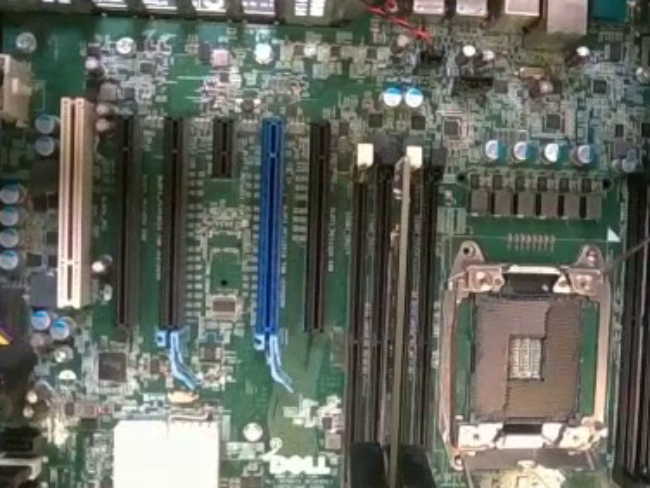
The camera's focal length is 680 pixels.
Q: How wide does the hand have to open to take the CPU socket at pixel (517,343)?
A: About 7.6 centimeters across.
